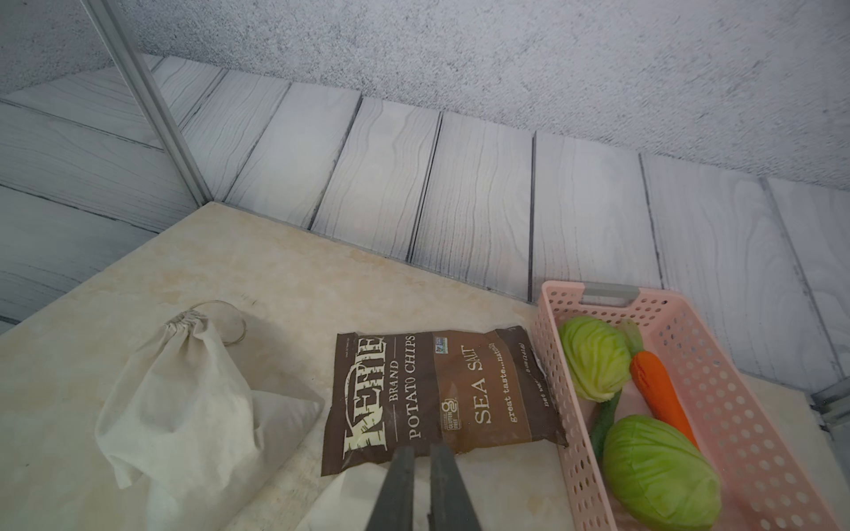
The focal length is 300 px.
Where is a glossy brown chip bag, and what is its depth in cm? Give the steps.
Location: (456, 388)
Opposite edges: (331, 405), (543, 378)
Size in the image = √((543 − 331)² + (405 − 378)²) = 214 px
Real size ≈ 26.1 cm
Depth = focal length × real size / size in the image = 300 × 26.1 / 214 = 36.6 cm
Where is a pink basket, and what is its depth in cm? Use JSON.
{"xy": [771, 498], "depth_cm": 29.5}
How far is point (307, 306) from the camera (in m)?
0.464
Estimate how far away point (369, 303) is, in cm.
47.5
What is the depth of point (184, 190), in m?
0.608
